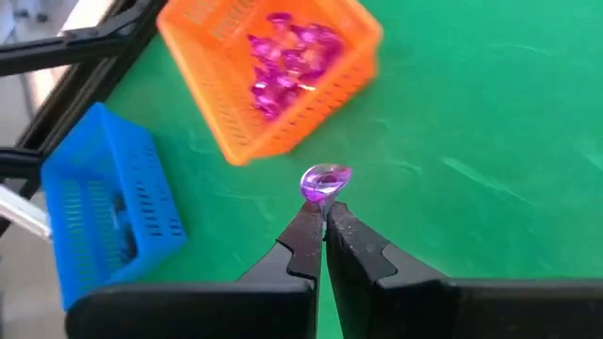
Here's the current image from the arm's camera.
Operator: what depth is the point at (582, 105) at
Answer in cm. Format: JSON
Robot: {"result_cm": 15.6}
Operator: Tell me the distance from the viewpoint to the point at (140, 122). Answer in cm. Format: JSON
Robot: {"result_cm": 33.5}
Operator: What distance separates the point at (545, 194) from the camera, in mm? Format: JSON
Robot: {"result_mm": 159}
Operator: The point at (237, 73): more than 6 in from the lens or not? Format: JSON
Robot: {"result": true}
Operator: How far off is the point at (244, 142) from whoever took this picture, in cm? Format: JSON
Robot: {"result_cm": 20.9}
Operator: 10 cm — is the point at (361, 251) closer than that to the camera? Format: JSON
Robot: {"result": true}
